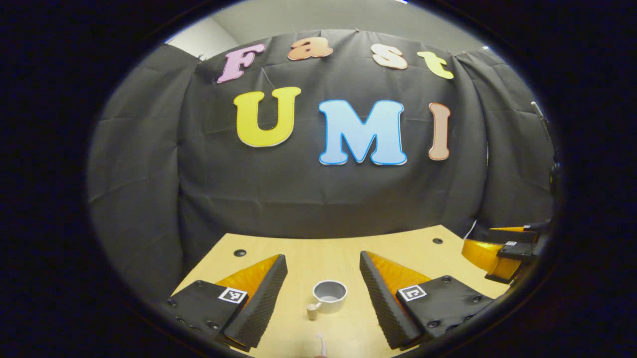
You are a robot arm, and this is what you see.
Q: What's the depth to the surface at 343,162? [centimetres] Tell me briefly.
A: About 69.3 centimeters from the camera.
Q: Depth-wise, the surface at 396,283 or the surface at 211,182: which comes first? Answer in a sentence.
A: That would be the surface at 396,283.
Q: Measure the straight-line distance from the surface at 396,283 to the surface at 211,182. [centimetres] Tell me briefly.
A: Straight line: 89.9 centimeters.
Q: what is distance of the surface at 341,81 to the camera
[centimetres] Tell me briefly.
A: Depth: 63.1 centimeters.
Q: The surface at 214,256 or the surface at 376,110, farther from camera? Answer in a sentence.
A: The surface at 376,110 is the more distant one.
Q: Does the surface at 310,244 fall at a range of less than 30 centimeters from the camera? (Y/N)
A: N.
Q: What is the direct line distance between the surface at 310,244 and the surface at 376,110? [centimetres] Answer in a sentence.
A: It comes to 75.7 centimeters.
